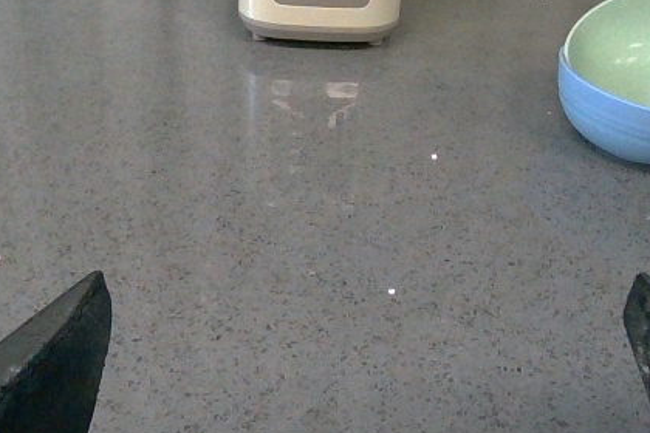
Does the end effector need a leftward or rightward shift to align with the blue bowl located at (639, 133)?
For the blue bowl located at (639, 133), it's right.
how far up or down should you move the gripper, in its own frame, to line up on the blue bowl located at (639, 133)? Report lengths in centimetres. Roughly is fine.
Shift 10 cm down.
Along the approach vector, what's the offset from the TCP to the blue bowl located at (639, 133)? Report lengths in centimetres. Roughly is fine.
26 cm or so.
